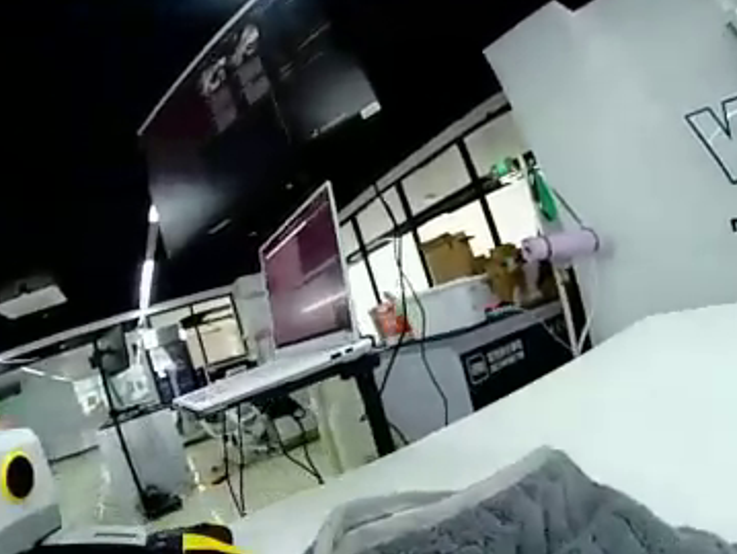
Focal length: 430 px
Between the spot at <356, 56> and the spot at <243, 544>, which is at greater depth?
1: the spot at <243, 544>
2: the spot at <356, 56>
2
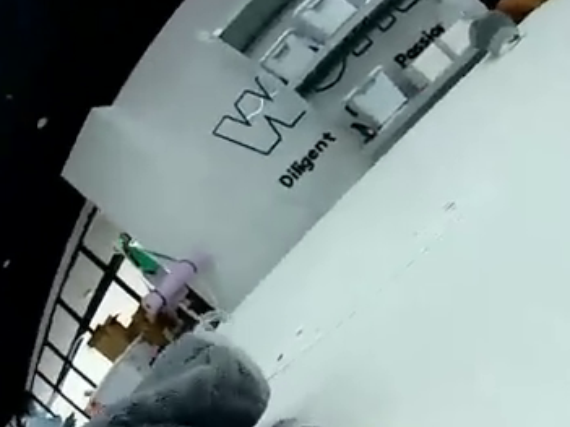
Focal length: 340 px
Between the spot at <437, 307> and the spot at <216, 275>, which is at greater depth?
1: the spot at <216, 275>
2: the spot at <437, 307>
1
